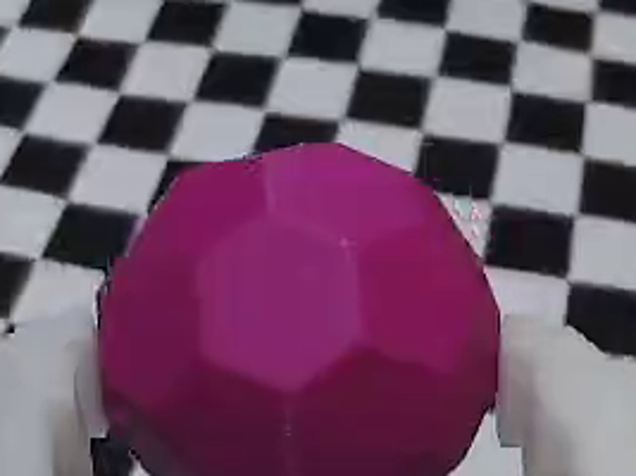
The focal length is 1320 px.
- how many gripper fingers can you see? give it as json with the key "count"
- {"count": 2}
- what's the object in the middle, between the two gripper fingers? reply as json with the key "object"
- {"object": "faceted pink ball"}
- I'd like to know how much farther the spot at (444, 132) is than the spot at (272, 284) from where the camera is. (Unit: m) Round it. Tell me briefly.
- 0.22 m more distance.
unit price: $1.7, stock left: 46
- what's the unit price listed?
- the unit price is $1.7.
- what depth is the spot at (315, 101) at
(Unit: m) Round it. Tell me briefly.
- It's 0.33 m away.
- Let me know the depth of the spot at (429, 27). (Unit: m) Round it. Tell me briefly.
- 0.35 m.
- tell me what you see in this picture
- a faceted magenta ball sits between two pale gripper fingers, above a black and white checkered surface.
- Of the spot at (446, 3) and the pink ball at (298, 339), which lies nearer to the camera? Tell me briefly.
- Pretty sure it's the pink ball at (298, 339).
